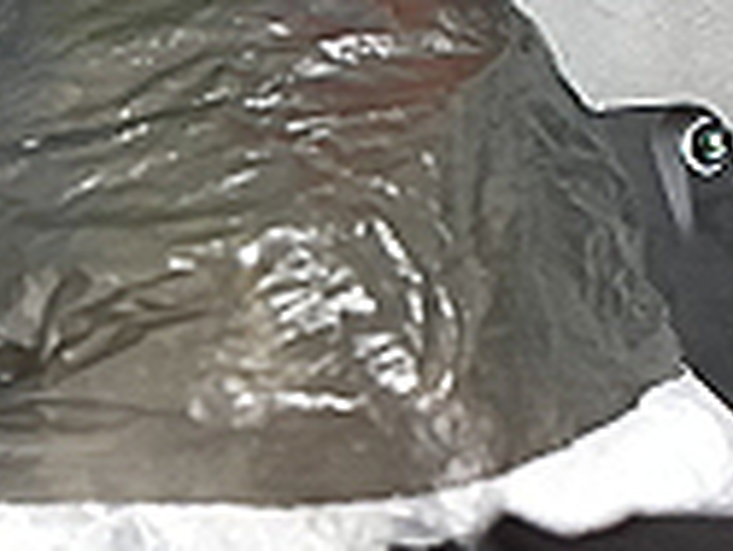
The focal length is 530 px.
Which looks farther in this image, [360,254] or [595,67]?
[595,67]

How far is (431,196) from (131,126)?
85mm

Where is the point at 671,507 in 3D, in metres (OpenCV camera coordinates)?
(0.082, 0.063, 0.149)

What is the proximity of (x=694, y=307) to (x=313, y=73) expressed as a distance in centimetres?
52.3

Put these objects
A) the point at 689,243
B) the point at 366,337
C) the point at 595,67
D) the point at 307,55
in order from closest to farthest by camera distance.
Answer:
1. the point at 366,337
2. the point at 307,55
3. the point at 689,243
4. the point at 595,67

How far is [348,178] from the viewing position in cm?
14.0

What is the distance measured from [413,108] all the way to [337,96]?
2.2 centimetres

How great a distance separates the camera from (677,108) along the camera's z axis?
1.885ft

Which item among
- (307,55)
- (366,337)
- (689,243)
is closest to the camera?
(366,337)

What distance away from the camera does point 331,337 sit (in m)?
0.13

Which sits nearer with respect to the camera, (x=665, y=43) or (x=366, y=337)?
(x=366, y=337)

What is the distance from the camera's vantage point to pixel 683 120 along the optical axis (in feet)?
1.89

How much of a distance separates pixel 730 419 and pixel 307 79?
169 millimetres

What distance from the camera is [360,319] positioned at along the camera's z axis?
0.13 m

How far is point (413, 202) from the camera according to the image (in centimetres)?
14.2

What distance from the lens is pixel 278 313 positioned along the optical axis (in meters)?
0.13

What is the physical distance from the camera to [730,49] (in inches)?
41.18

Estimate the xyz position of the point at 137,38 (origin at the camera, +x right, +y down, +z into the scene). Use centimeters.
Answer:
(-6.7, -6.9, 15.2)

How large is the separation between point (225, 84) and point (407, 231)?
66mm

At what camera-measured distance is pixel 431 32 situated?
0.16 m

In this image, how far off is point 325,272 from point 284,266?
0.01 meters

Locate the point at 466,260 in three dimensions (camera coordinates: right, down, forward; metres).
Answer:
(0.026, -0.004, 0.142)
